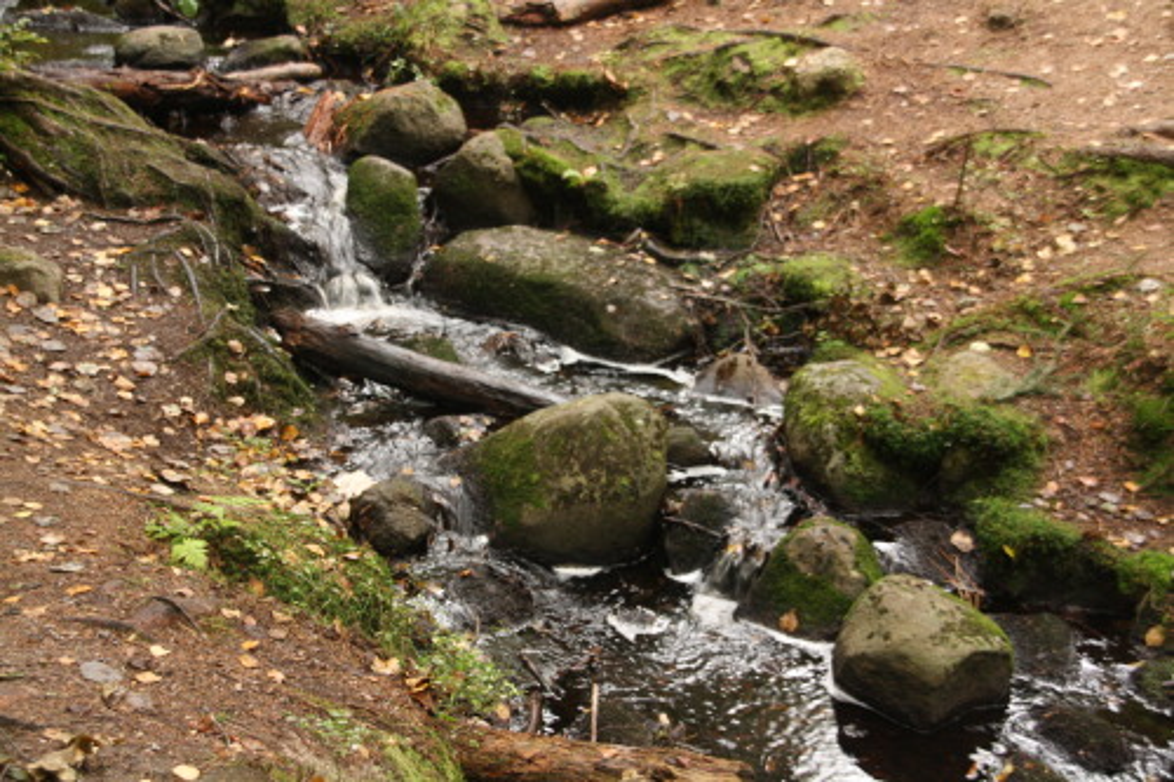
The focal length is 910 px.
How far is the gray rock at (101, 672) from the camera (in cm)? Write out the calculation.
Endpoints: (78, 667), (123, 678)
Physical span ≈ 16.2 cm
Span in pixels = √((123 − 78)² + (678 − 667)²) = 46 px
Depth = focal length × physical span / span in pixels = 910 × 16.2 / 46 = 320.5 cm
